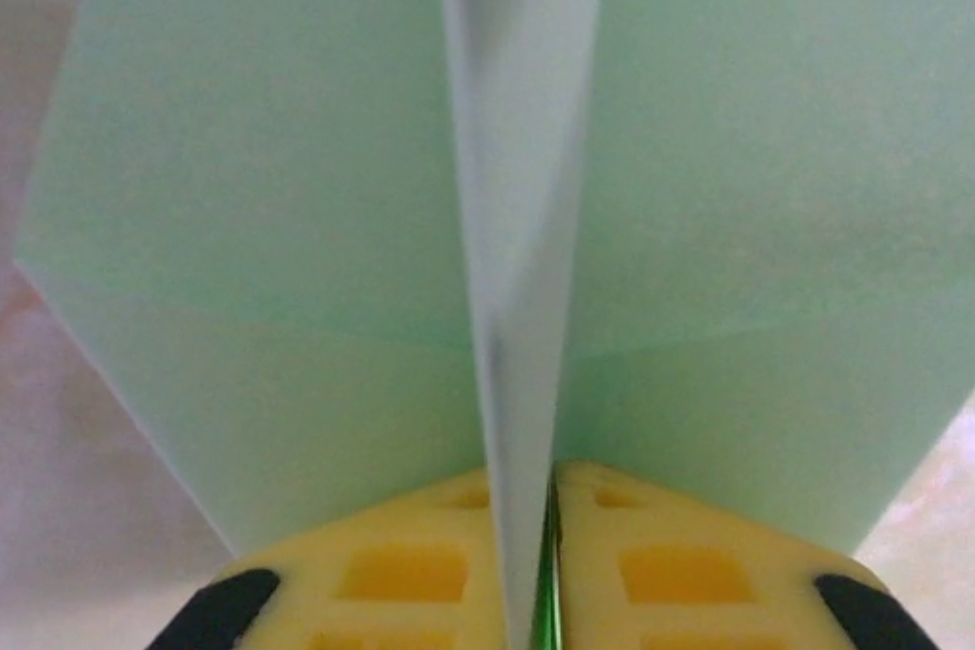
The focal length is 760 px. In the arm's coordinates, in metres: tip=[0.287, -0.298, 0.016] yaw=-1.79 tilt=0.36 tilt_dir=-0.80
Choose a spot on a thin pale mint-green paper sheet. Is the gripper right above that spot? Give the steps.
Thin pale mint-green paper sheet: pixel (818, 242)
Spot straight below the gripper: (544, 449)
Gap right in the image ≈ 0.035 m
Gap up in the image ≈ 0.026 m
Image right, in the arm's axes = (cos(yaw), sin(yaw)) = (cos(-1.79), sin(-1.79)) = (-0.217, -0.976)
Image up, in the arm's axes = (-sin(yaw), cos(yaw)) = (0.976, -0.217)
Move = gap right × image right + gap up × image up = 0.035 × (-0.217, -0.976) + 0.026 × (0.976, -0.217) = (0.018, -0.040) m
New position = tip + move = (0.287, -0.298) + (0.018, -0.040) = (0.305, -0.338) m
Distance to move = √(0.018² + (-0.040)²) = 0.044 m
Lined up (within 0.02 m)? 0.044 ≥ 0.02, so no
